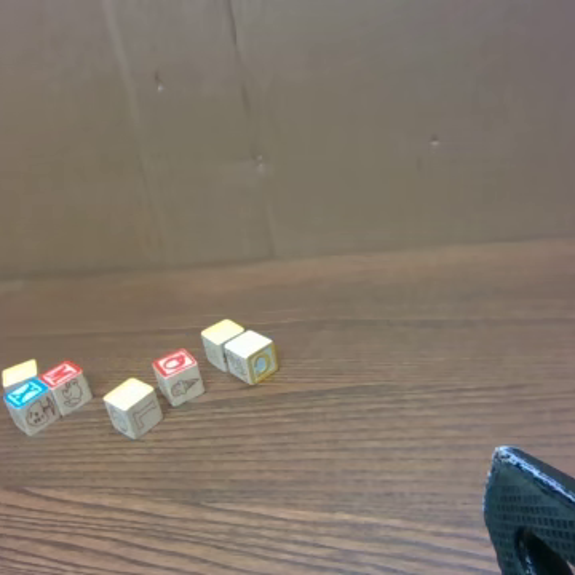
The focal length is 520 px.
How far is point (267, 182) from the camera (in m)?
0.613
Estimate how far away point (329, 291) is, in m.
0.548
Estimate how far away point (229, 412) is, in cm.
40.3
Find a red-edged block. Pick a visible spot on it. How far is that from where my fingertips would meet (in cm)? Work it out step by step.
Where the fingertips would meet: pixel (230, 475), depth ≈ 9.5 cm
Red-edged block: pixel (64, 377), depth ≈ 44.1 cm
Ahead = object depth − fingertip depth = 44.1 − 9.5 = 34.6 cm
Right of the fingertips ≈ -14.2 cm
Down from the fingertips ≈ 4.4 cm
Total distance = √(ahead² + right² + down²) = √(34.6² + (-14.2)² + 4.4²) = 37.7 cm
